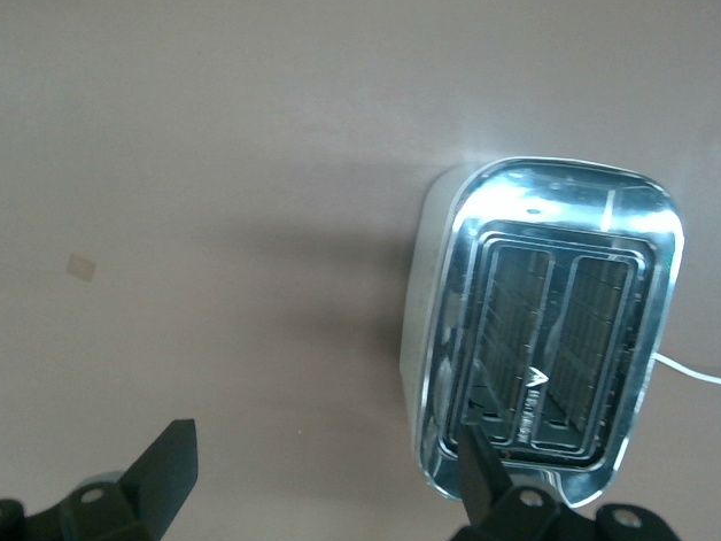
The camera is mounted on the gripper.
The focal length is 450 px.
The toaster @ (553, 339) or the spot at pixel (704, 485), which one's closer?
the toaster @ (553, 339)
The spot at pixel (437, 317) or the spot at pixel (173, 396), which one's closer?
the spot at pixel (437, 317)
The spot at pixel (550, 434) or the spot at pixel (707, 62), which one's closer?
the spot at pixel (550, 434)
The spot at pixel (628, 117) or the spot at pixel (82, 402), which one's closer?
the spot at pixel (628, 117)
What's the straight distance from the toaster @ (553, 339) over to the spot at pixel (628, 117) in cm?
around 28.0 cm
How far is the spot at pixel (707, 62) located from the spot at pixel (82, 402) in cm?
around 75.2 cm
